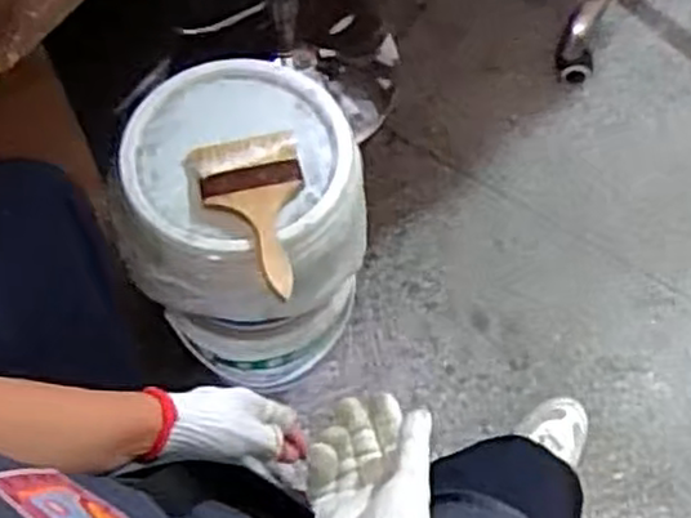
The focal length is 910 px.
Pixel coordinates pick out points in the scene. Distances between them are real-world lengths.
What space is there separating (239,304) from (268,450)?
0.319 m

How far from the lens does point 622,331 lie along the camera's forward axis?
1379mm

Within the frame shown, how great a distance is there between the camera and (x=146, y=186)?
0.944 metres

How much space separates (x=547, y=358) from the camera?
1.358 metres

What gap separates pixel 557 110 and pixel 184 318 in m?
0.782

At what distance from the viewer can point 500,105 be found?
5.104ft

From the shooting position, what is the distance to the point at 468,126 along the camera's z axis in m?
1.537

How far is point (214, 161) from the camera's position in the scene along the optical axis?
3.127 ft

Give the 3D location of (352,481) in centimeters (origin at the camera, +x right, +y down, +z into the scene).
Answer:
(0.5, 16.2, 66.5)

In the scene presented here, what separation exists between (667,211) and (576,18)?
0.363 metres

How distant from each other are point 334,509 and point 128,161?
469mm

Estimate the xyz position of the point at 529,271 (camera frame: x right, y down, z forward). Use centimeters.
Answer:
(28.6, 1.9, 142.7)

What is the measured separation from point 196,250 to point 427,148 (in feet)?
2.266

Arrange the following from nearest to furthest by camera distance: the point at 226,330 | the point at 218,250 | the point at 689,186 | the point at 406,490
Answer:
1. the point at 406,490
2. the point at 218,250
3. the point at 226,330
4. the point at 689,186

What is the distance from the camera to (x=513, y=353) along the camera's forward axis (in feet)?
4.474

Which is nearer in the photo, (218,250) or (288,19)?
(218,250)

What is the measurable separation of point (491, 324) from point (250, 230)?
1.914 ft

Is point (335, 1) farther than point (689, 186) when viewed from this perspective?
Yes

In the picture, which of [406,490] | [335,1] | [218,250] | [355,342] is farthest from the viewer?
[335,1]

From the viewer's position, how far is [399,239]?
1.452m

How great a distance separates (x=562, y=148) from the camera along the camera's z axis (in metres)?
1.522

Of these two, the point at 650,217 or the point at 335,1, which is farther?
the point at 335,1

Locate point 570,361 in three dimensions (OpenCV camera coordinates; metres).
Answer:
(0.333, 0.152, 1.356)
